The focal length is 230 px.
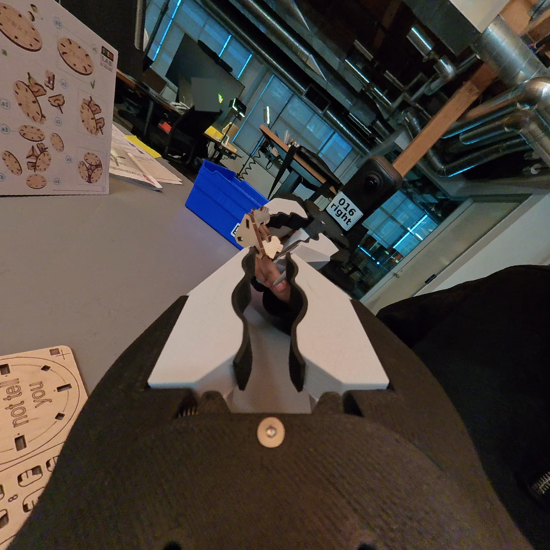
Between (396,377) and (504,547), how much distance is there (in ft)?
0.104

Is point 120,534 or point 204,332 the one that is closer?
point 120,534

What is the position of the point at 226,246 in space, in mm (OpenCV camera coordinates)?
(-100, -58, 473)

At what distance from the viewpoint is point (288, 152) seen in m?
1.554

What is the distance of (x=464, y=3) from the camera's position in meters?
1.732

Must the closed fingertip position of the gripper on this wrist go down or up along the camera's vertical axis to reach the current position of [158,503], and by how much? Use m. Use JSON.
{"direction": "down", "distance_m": 0.055}

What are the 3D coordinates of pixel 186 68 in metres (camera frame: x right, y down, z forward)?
(-1.894, -4.407, 4.914)

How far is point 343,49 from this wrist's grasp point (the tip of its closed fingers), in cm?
514.6

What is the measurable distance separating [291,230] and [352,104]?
5598 millimetres

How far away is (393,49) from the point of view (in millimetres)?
3220

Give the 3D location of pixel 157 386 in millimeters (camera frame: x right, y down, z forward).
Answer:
(-32, 30, 63)

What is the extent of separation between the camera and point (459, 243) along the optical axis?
10.093ft

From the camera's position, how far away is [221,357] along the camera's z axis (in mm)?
70

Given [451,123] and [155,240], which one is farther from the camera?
[451,123]

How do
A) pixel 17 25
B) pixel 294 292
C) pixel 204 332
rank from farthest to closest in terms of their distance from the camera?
1. pixel 17 25
2. pixel 294 292
3. pixel 204 332

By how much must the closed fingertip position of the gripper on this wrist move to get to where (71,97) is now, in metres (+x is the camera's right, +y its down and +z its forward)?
(-0.213, -0.171, 0.089)

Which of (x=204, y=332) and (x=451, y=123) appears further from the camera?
(x=451, y=123)

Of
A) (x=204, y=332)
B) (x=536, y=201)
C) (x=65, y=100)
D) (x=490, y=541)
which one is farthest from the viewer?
(x=536, y=201)

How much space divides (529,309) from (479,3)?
282.1cm

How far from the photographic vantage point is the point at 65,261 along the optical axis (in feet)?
0.661

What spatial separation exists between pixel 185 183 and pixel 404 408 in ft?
2.250

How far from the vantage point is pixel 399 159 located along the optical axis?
255.7 centimetres

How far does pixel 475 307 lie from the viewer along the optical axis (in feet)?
1.010

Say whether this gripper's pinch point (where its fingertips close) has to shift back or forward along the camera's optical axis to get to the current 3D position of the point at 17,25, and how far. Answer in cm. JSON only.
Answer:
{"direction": "forward", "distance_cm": 3.3}

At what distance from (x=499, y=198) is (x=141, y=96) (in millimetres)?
4212

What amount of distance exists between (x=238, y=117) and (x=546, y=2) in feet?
10.693

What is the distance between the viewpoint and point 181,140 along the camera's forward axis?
7.187ft
